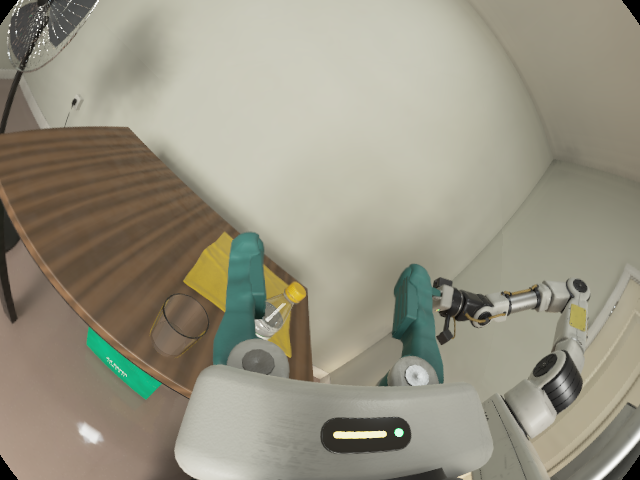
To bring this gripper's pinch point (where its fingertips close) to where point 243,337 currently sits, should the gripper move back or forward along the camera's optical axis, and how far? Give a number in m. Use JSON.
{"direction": "back", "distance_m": 0.056}

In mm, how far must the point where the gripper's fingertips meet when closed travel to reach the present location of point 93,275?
423

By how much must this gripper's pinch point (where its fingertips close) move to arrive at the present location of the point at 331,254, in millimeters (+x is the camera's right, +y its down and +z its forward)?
(56, 66, 1150)

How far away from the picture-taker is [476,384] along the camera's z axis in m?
0.822

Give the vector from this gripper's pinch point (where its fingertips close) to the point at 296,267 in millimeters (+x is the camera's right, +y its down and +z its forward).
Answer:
(-138, 140, 1163)

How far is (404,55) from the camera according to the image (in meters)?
0.887

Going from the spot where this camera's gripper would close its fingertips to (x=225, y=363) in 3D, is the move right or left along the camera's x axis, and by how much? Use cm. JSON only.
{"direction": "left", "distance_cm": 3.5}

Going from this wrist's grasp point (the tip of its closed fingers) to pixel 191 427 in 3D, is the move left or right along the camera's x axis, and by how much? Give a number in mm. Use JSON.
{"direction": "left", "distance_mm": 31}

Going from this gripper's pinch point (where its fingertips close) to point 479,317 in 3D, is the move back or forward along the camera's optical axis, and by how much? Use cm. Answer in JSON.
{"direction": "forward", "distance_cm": 27.9}

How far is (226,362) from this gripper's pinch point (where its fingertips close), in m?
0.076

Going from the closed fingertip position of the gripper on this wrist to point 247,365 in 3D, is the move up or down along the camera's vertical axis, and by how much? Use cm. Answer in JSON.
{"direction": "down", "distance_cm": 2.2}

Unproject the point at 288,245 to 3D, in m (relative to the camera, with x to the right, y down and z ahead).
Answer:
(-0.168, 0.029, 1.233)

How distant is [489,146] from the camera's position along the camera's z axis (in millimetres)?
1092

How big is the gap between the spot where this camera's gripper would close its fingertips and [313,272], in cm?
119.7

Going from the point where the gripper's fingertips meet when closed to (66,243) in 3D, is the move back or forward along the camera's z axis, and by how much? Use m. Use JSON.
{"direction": "forward", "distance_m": 0.112}

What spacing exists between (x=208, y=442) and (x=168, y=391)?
119.3 cm

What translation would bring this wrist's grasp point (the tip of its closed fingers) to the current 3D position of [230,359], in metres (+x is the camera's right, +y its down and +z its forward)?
(-0.032, 0.021, -0.066)

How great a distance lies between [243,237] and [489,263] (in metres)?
1.631

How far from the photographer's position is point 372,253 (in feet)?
4.236

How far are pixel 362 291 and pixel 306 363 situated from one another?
0.865m
